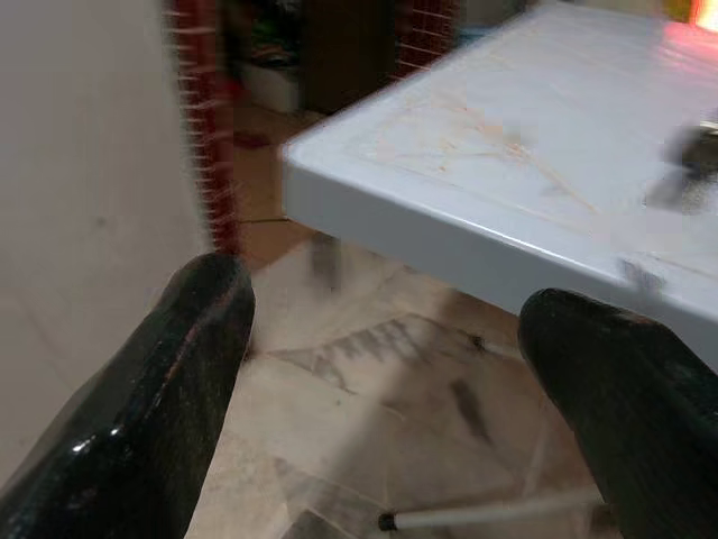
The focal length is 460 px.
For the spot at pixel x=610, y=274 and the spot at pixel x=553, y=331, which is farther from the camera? The farther one is the spot at pixel x=610, y=274.
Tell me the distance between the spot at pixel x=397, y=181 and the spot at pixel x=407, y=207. approx 2.5cm
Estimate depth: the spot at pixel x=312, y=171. That's 27.5cm.
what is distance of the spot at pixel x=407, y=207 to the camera It's 25.2cm away.
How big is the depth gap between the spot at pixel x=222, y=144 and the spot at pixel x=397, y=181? Approximately 52.3cm.
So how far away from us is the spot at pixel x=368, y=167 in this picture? Estimated at 27.9cm.
